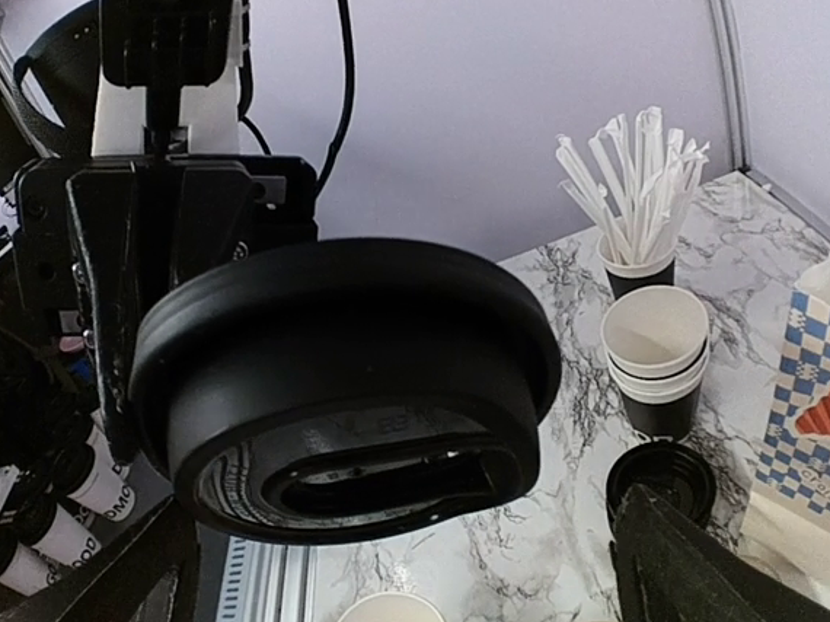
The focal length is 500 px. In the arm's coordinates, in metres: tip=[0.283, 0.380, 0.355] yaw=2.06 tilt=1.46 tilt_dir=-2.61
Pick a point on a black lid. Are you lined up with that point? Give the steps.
Black lid: pixel (672, 469)
Spot straight below the gripper: (408, 528)
Offset right in the image ≈ 0.118 m
Offset up in the image ≈ 0.159 m
Image right, in the arm's axes = (cos(yaw), sin(yaw)) = (cos(2.06), sin(2.06)) = (-0.470, 0.883)
Image up, in the arm's axes = (-sin(yaw), cos(yaw)) = (-0.883, -0.470)
Move = offset right × image right + offset up × image up = 0.118 × (-0.470, 0.883) + 0.159 × (-0.883, -0.470) = (-0.196, 0.029) m
Target = tip + move = (0.283, 0.380) + (-0.196, 0.029) = (0.087, 0.409) m
Distance to move = √((-0.196)² + 0.029²) = 0.198 m
Lined up (within 0.02 m)? 0.198 ≥ 0.02, so no
